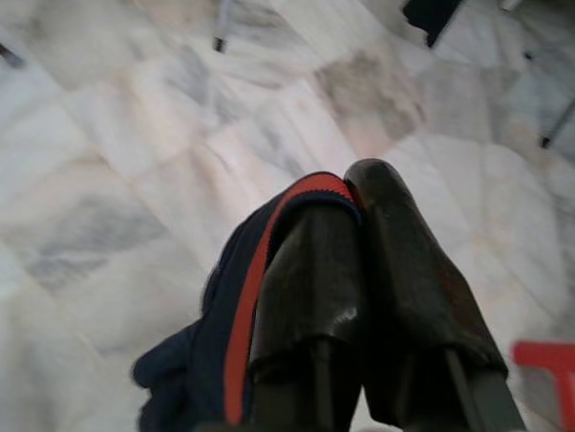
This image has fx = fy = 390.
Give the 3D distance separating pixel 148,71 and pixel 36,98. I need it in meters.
About 0.250 meters.
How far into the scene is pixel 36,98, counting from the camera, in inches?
About 33.5 inches.
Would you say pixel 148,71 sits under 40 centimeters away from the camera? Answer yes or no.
No.
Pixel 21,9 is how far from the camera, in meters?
About 0.902 meters.
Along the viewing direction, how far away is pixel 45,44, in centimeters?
About 88.8 centimeters.
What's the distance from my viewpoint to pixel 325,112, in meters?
About 1.021 meters.
